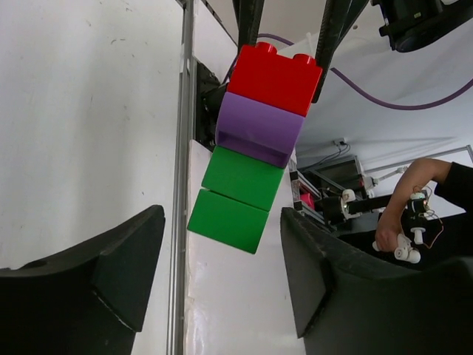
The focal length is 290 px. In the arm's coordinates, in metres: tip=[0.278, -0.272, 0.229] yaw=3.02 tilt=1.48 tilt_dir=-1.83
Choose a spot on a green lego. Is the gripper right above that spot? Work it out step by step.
Green lego: at (245, 179)
Going straight down, the gripper lands at: (17, 266)
Gap right in the image ≈ -0.019 m (measured parallel to the ground, though from here the point appears right of the landing spot)
Gap up in the image ≈ 0.002 m
Image right, in the arm's axes = (cos(yaw), sin(yaw)) = (cos(3.02), sin(3.02)) = (-0.993, 0.121)
Image up, in the arm's axes = (-sin(yaw), cos(yaw)) = (-0.121, -0.993)
Move = gap right · image right + gap up · image up = -0.019 · (-0.993, 0.121) + 0.002 · (-0.121, -0.993) = (0.019, -0.004) m
New position = tip + move = (0.278, -0.272) + (0.019, -0.004) = (0.297, -0.276) m
Length of the move = √(0.019² + (-0.004)²) = 0.019 m
Lined up (within 0.02 m)? 0.019 < 0.02, so yes
